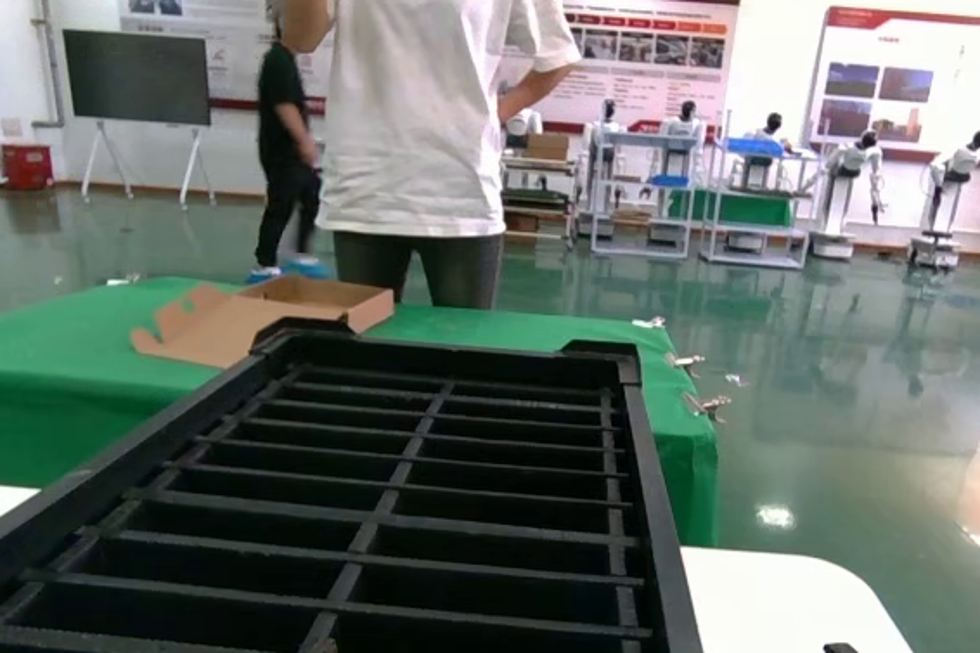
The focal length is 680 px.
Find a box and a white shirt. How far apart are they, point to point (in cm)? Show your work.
Box: at (210, 328), depth ≈ 110.4 cm
White shirt: at (425, 18), depth ≈ 123.4 cm
Offset across the image ≈ 66.3 cm
Depth offset = 123.4 - 110.4 = 13.0 cm
Straight-line distance = √(offset across the image² + depth offset²) = √(66.3² + 13.0²) = 67.6 cm
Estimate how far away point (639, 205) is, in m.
6.35
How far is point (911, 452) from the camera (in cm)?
260.7
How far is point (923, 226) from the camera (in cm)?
623.1
